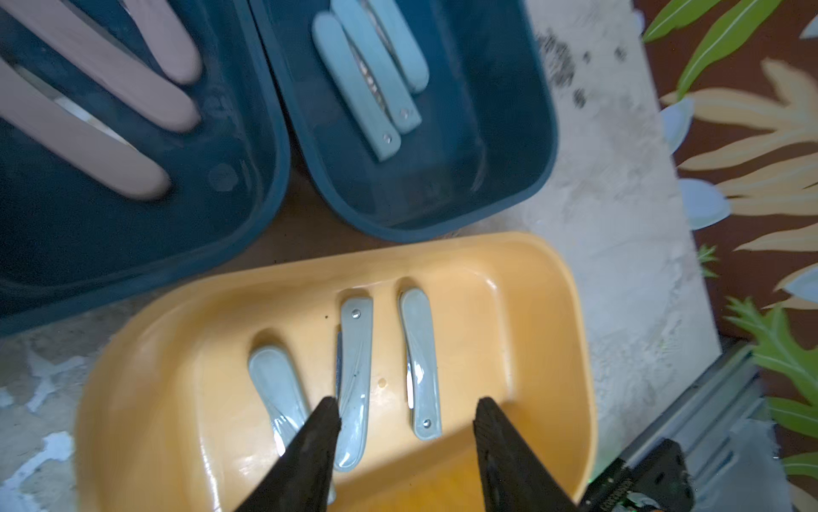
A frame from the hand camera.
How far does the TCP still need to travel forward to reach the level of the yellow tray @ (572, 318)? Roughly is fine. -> The yellow tray @ (572, 318) is 9 centimetres ahead.
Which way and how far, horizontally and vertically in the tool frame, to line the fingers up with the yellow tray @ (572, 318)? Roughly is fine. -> Move the gripper 11 centimetres right and 3 centimetres down.
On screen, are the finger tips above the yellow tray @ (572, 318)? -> No.
